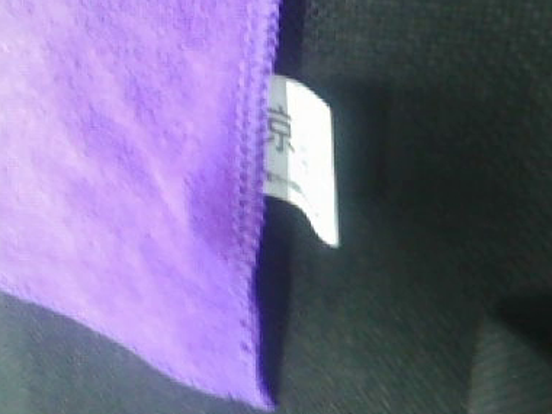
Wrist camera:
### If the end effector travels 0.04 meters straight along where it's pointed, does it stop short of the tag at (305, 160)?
No

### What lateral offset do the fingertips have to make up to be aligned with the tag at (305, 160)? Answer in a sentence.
Laterally, the tag at (305, 160) lies away from the gripper tips by 19 millimeters to the right.

